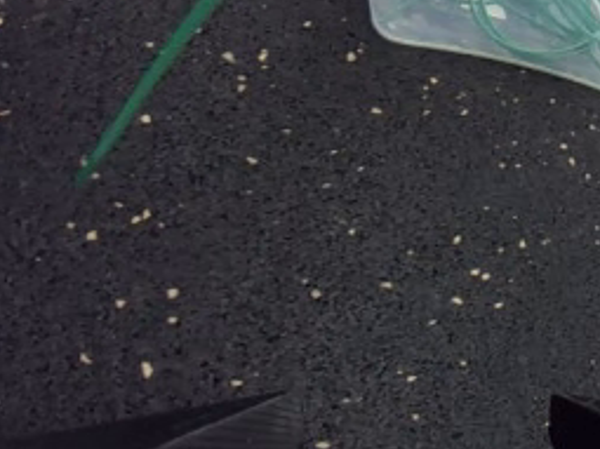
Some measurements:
Does the spot at pixel (83, 389) appear closer to the camera than the spot at pixel (431, 386) in this picture?
yes

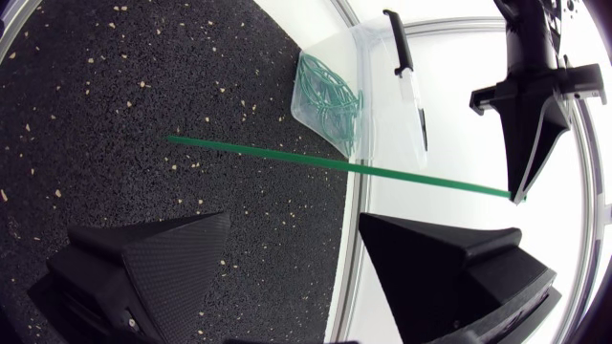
Does the spot at pixel (291, 36) appear closer to the camera than the spot at pixel (166, 175) in this picture?
no

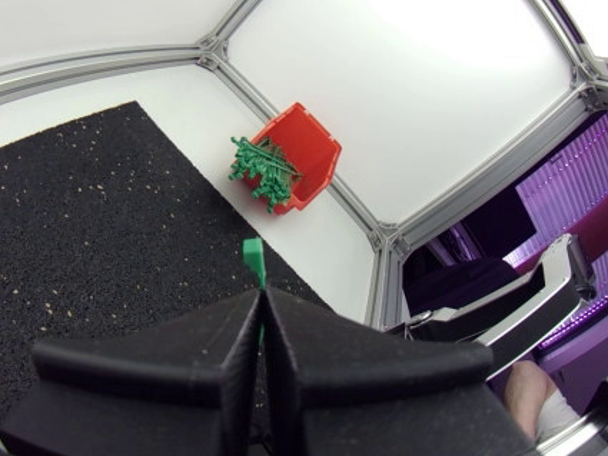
Does the spot at pixel (485, 266) appear closer to the camera than the spot at pixel (76, 77) in this picture?
no

